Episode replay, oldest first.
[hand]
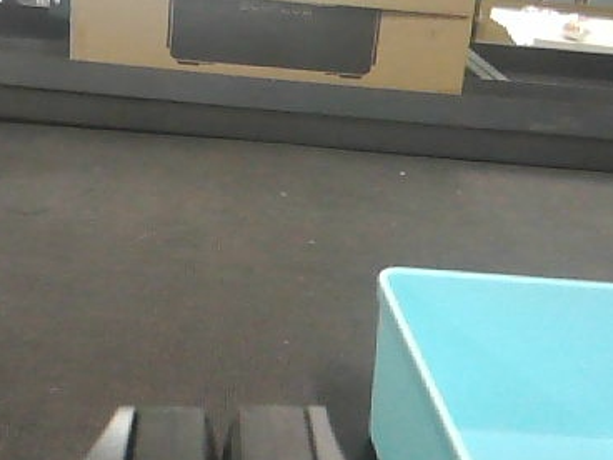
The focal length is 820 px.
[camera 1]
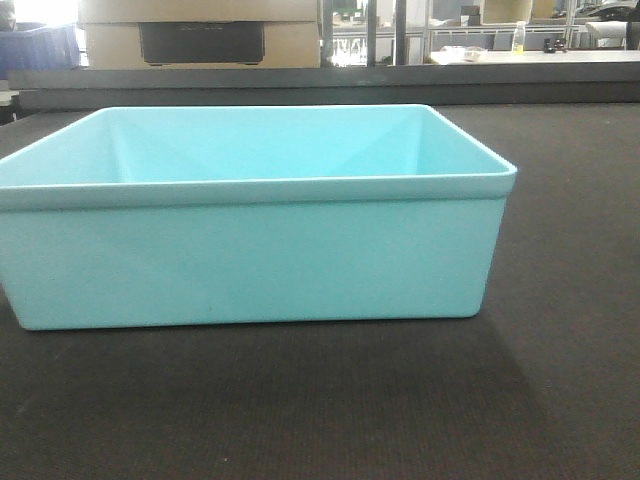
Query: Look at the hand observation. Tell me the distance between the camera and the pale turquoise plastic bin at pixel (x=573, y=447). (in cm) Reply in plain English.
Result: 51.4 cm from the camera.
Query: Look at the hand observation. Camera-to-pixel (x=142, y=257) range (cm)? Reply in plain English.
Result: It's roughly 67.1 cm from the lens.
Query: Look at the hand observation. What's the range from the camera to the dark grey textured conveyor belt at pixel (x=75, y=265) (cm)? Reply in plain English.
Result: The depth is 64.3 cm.
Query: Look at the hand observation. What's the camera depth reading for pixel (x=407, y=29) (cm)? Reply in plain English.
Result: Maybe 97.7 cm.
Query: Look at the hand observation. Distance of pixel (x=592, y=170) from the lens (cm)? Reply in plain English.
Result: It's roughly 102.7 cm from the lens.
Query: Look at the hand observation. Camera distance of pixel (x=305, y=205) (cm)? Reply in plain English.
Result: Around 81.9 cm.
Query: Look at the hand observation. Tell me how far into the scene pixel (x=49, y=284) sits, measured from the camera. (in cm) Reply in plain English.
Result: About 61.1 cm.
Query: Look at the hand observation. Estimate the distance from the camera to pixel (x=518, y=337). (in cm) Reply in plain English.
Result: Close to 49.4 cm.
